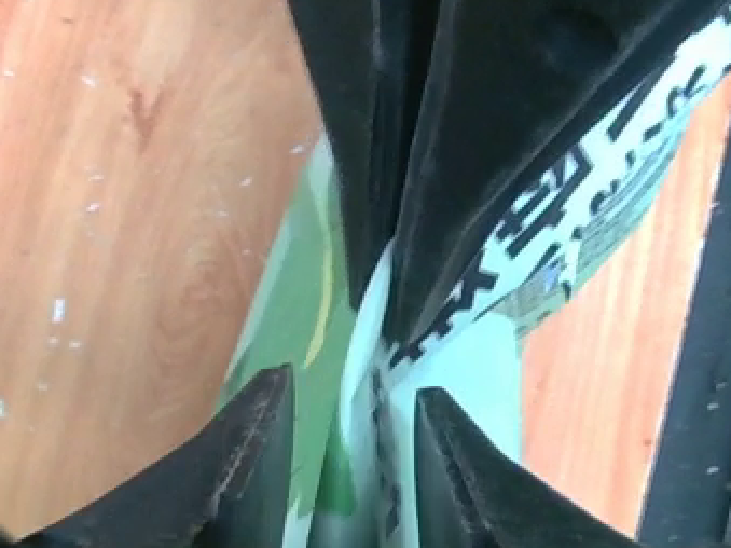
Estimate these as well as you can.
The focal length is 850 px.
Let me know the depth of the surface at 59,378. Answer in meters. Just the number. 0.288
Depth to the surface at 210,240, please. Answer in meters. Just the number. 0.294
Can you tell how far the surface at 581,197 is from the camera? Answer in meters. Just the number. 0.167
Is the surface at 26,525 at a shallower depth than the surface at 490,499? no
